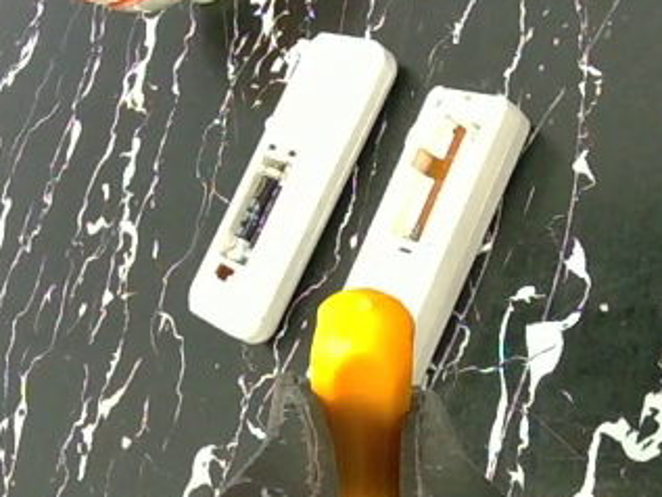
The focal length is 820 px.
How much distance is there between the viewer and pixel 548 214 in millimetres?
271

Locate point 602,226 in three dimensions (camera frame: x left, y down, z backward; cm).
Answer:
(-8.7, -0.7, -25.7)

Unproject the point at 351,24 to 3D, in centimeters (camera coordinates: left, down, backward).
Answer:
(-1.0, -10.0, -37.3)

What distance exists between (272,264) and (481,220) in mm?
91

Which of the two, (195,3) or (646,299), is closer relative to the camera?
(646,299)

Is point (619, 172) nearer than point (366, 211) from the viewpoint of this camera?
Yes

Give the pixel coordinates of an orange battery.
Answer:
[360, 420]

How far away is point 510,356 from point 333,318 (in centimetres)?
15.5

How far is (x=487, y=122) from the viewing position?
27.7 centimetres

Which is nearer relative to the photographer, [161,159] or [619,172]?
[619,172]

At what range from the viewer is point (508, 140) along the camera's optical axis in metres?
0.273

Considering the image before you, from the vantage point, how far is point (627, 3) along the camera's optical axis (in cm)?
28.0

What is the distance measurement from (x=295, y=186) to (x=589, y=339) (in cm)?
13.5

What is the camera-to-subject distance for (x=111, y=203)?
45.4 centimetres

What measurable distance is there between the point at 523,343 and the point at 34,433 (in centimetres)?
28.2

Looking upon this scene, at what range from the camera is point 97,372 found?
411 mm

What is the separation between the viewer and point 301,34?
395 millimetres

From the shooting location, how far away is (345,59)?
339 mm
